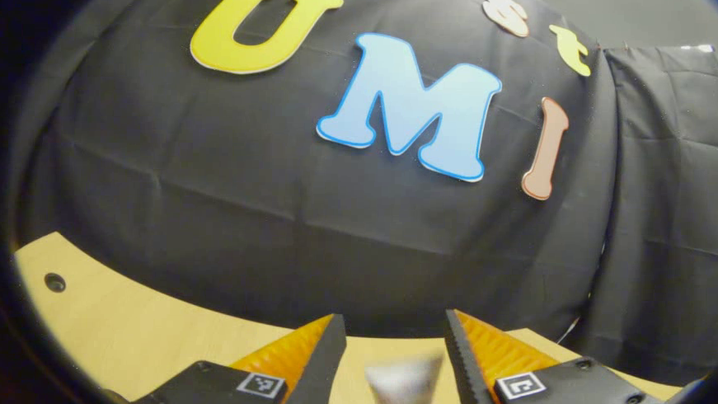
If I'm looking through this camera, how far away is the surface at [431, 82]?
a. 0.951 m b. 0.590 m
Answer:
b
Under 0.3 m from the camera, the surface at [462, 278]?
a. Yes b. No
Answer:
b
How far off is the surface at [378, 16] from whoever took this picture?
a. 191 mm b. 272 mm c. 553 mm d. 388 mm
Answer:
c
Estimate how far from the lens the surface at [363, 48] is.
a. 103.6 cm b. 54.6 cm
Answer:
b
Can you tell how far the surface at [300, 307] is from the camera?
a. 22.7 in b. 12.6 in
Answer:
a
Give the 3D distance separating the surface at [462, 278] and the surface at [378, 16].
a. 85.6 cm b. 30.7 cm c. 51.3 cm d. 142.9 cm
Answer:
a
